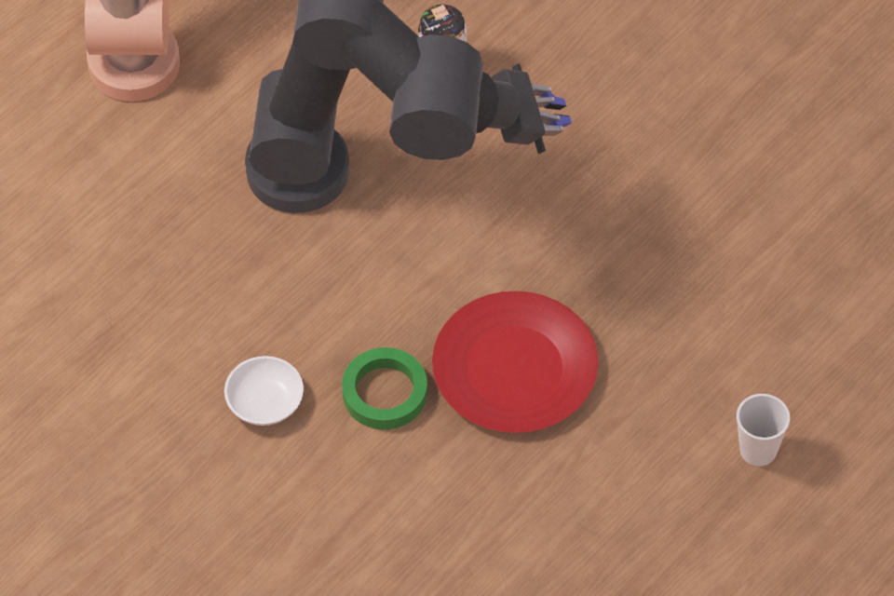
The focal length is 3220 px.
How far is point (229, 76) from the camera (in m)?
4.430
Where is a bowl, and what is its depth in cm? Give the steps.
Position in the image: (264, 390)
Edge pixels: (224, 391), (302, 391)
Span in pixels = 302 − 224 = 78 px
Real span ≈ 9.9 cm
Depth = focal length × real span / span in pixels = 3220 × 9.9 / 78 = 408.7 cm
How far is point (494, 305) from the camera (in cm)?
420.8
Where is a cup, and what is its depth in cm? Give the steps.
Position in the image: (761, 427)
Edge pixels: (763, 394), (763, 465)
Span in pixels = 465 − 394 = 71 px
Real span ≈ 9.2 cm
Depth = focal length × real span / span in pixels = 3220 × 9.2 / 71 = 417.2 cm
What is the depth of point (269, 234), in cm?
428.9
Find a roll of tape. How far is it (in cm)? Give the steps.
Position in the image: (380, 361)
Edge pixels: (342, 388), (426, 388)
Span in pixels = 426 − 342 = 84 px
Real span ≈ 10.9 cm
Depth = focal length × real span / span in pixels = 3220 × 10.9 / 84 = 417.8 cm
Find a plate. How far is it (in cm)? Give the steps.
Position in the image: (515, 361)
Edge pixels: (433, 368), (596, 355)
Span in pixels = √((596 − 433)² + (368 − 355)²) = 164 px
Real span ≈ 21.2 cm
Depth = focal length × real span / span in pixels = 3220 × 21.2 / 164 = 416.2 cm
